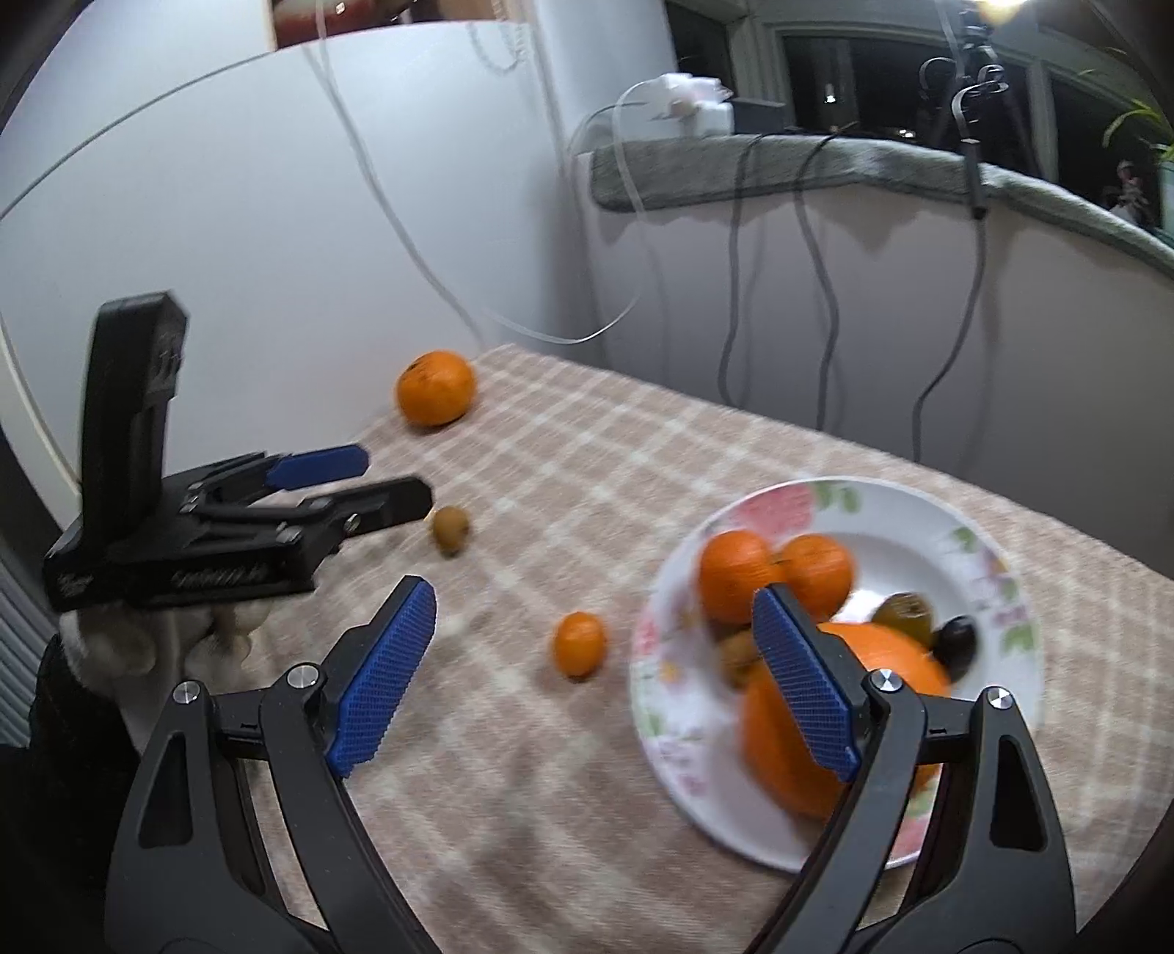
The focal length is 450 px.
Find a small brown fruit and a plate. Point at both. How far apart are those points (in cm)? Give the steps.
Small brown fruit: pixel (450, 521), depth ≈ 25.1 cm
Plate: pixel (907, 541), depth ≈ 17.3 cm
Gap across the image ≈ 23.1 cm
Depth gap = 25.1 − 17.3 = 7.8 cm
Straight-line distance = √(gap across the image² + depth gap²) = √(23.1² + 7.8²) = 24.4 cm
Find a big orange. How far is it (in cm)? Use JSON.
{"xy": [776, 753], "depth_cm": 10.2}
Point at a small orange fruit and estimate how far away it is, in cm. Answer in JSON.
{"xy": [438, 385], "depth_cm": 34.6}
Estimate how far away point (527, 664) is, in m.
0.19
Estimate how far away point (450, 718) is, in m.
0.17
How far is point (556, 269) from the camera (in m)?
0.53
